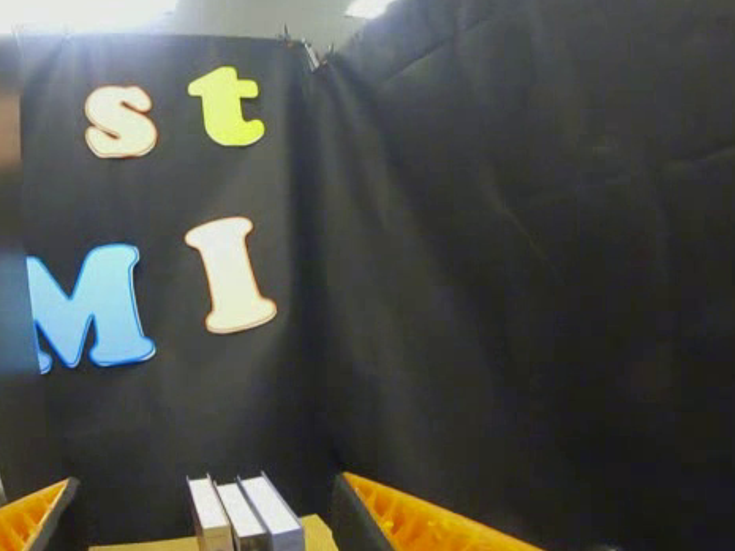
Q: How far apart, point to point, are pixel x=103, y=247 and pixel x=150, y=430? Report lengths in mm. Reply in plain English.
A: The segment joining pixel x=103, y=247 and pixel x=150, y=430 has a length of 470 millimeters.
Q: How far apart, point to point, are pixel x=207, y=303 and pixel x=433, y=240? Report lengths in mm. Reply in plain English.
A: The segment joining pixel x=207, y=303 and pixel x=433, y=240 has a length of 510 millimeters.
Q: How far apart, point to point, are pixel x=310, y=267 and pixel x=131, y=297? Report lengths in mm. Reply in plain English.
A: The segment joining pixel x=310, y=267 and pixel x=131, y=297 has a length of 430 millimeters.
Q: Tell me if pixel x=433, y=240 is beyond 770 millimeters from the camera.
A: yes
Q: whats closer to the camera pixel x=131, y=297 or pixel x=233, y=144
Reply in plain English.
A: Between pixel x=131, y=297 and pixel x=233, y=144, the one that comes first in depth is pixel x=131, y=297.
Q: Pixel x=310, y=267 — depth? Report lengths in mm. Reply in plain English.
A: Pixel x=310, y=267 has a depth from the camera of 1215 millimeters.
